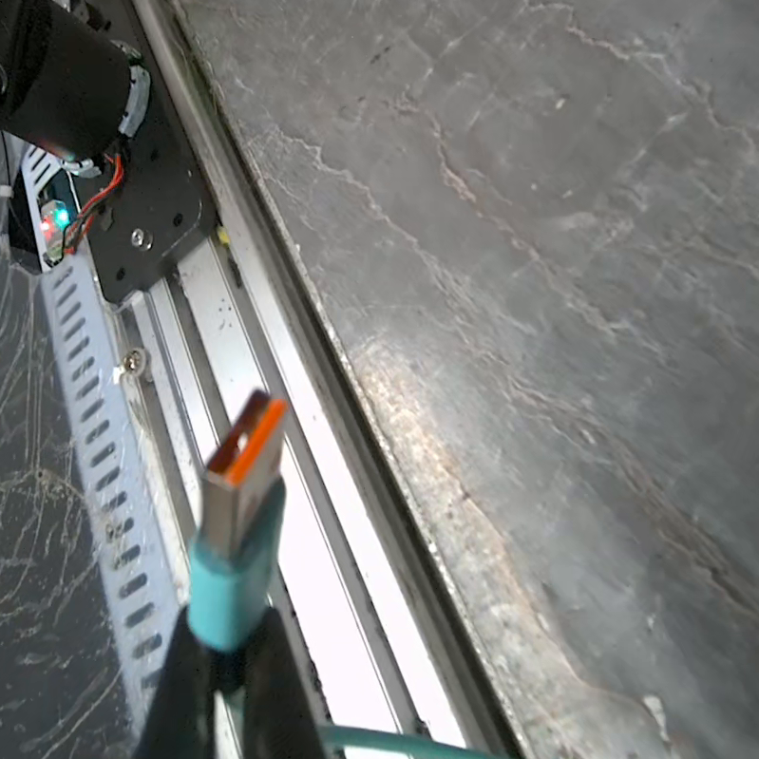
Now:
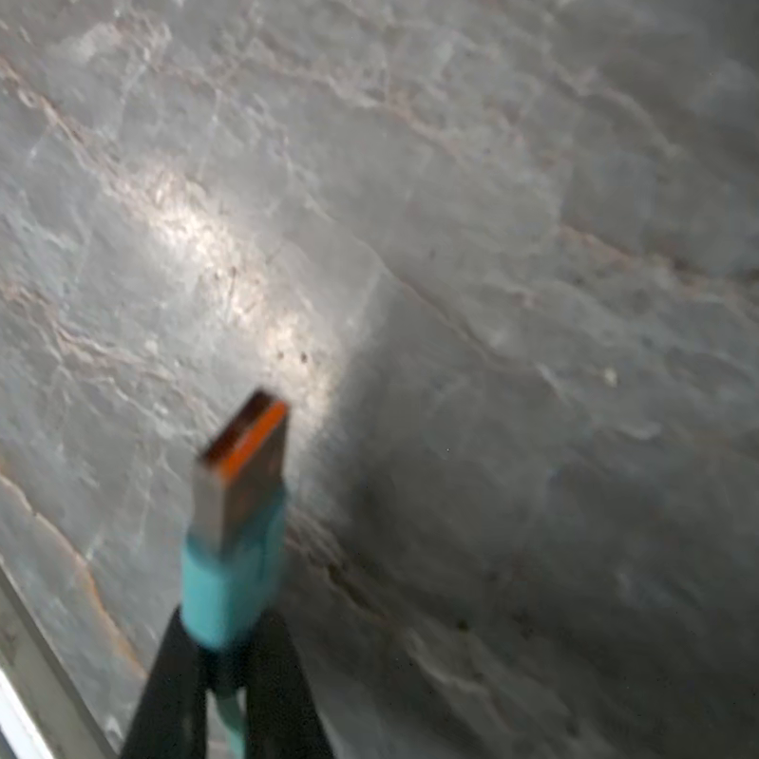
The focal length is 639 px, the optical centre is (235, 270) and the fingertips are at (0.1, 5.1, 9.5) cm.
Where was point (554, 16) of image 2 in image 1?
out of view
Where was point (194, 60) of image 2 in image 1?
[649, 241]
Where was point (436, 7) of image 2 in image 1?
out of view
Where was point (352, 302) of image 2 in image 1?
[752, 397]
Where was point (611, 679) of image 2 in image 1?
out of view
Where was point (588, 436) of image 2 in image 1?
out of view
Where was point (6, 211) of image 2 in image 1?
[486, 304]
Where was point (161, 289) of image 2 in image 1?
[601, 368]
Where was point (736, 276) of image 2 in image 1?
out of view
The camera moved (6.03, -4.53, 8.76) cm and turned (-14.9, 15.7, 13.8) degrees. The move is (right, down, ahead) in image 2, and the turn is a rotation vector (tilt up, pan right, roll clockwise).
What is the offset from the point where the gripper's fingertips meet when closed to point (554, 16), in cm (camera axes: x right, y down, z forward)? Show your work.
Same point in image 1: out of view, so can't triangulate
Depth by eye ≈ 8.2 cm
Right of the camera ≈ 4.1 cm
Down from the camera ≈ -3.1 cm
Offset = (right, down, depth) − fingertips = (4.1, -3.1, 8.2) − (0.1, 5.1, 9.5) = (4.0, -8.2, -1.3) cm
If I closed now, would that point be between the fingertips? no
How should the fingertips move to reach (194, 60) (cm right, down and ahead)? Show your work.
Same point in image 1: (649, 241)
Lens distortion: small
Without the rotation = (649, 241) rotated by (14.9, -15.7, -13.8) degrees = (415, 10)
Shift in x = 415 − 194 = 221 px
Pixels from centre = 415 − 235 = 180 px
Depth = (focal length × move right − pixels from centre × move ahead) ÷ shift = (639 × 6.03 − 180 × 8.76) ÷ 221 = (3853.17 − 1576.8) ÷ 221 = 2276.37 ÷ 221 = 10.3 cm
Right of the camera ≈ -0.7 cm
Down from the camera ≈ -3.2 cm
Offset = (right, down, depth) − fingertips = (-0.7, -3.2, 10.3) − (0.1, 5.1, 9.5) = (-0.8, -8.3, 0.8) cm
If I closed now, would that point be between the fingertips? no
